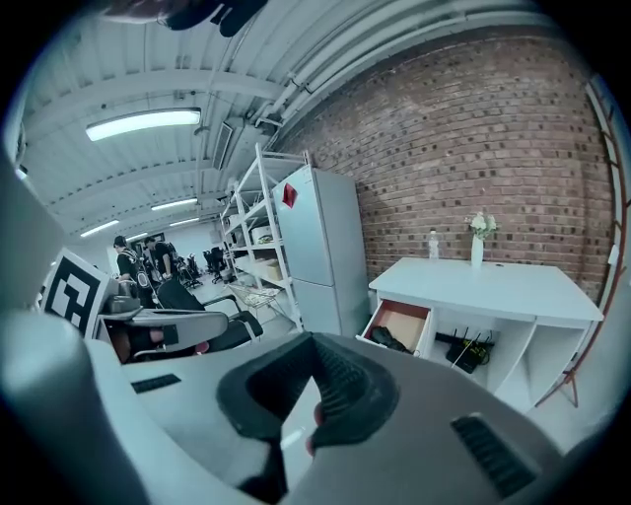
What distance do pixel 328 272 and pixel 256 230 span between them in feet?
3.906

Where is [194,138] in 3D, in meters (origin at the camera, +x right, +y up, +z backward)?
(-1.806, 1.800, -1.540)

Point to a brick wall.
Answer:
[474,127]

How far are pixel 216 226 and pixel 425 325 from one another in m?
6.137

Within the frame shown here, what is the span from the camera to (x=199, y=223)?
4.558 m

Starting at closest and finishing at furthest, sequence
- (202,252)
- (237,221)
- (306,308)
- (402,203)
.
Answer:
(402,203)
(306,308)
(237,221)
(202,252)

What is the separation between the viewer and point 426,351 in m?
0.707

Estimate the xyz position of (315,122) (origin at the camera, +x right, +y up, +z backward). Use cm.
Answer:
(2.5, 149.8, -133.4)

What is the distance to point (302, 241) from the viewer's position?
3.625ft

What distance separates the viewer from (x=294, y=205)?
1049mm

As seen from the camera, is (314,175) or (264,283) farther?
(264,283)

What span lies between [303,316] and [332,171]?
4.962 feet

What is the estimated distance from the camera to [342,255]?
1.103 metres

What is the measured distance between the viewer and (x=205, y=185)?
3.184 m

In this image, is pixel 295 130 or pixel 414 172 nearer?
pixel 414 172

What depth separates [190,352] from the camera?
0.126 meters

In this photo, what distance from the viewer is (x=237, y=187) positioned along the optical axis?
5.870ft

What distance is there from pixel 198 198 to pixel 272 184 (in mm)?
3328
